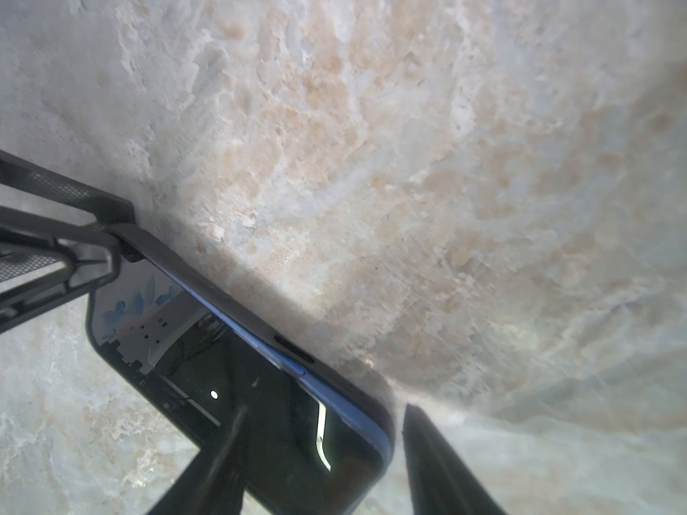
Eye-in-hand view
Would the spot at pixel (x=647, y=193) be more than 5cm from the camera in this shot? yes
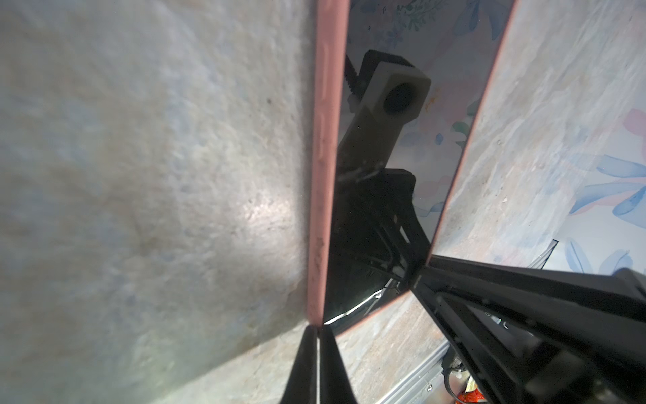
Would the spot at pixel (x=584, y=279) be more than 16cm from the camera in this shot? no
